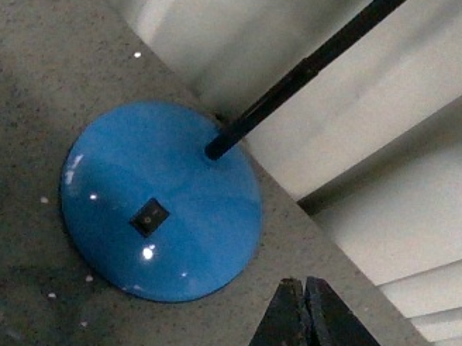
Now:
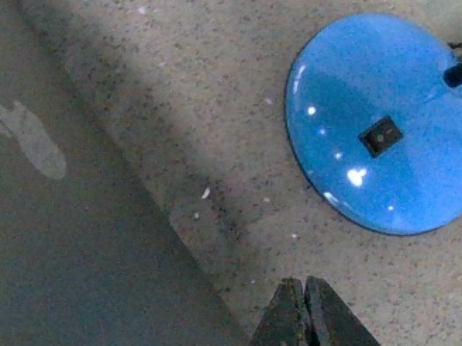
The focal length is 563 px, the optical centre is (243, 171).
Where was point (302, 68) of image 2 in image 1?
[74, 163]
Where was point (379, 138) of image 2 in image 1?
[147, 220]
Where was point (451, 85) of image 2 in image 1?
[213, 157]
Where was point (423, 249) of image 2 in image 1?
[213, 308]
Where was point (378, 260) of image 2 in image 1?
[171, 329]
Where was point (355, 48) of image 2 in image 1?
[121, 137]
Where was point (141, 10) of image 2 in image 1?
out of view
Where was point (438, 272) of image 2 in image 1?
[231, 326]
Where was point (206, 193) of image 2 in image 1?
out of view
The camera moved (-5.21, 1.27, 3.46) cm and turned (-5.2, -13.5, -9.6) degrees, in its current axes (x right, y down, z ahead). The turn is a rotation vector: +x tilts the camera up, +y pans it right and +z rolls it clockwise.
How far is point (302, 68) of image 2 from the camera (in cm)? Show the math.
In image 1: (74, 163)
Lens distortion: small
Corrected for the turn = (74, 163) rotated by (5.2, 13.5, 9.6) degrees = (218, 97)
Disparity in x = 218 − 302 = -84 px
Pixels from centre = 218 − 243 = -25 px
Depth = (focal length × move right − pixels from centre × move ahead) ÷ disparity = (563 × (-5.21) − (-25) × 3.46) ÷ (-84) = (-2933.23 − (-86.5)) ÷ (-84) = -2846.73 ÷ (-84) = 33.9 cm
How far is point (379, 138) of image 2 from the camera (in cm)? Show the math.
In image 1: (147, 220)
Lens distortion: small
Corrected for the turn = (147, 220) rotated by (5.2, 13.5, 9.6) degrees = (278, 163)
Disparity in x = 278 − 379 = -101 px
Pixels from centre = 278 − 243 = 35 px
Depth = (focal length × move right − pixels from centre × move ahead) ÷ disparity = (563 × (-5.21) − 35 × 3.46) ÷ (-101) = (-2933.23 − 121.1) ÷ (-101) = -3054.33 ÷ (-101) = 30.2 cm
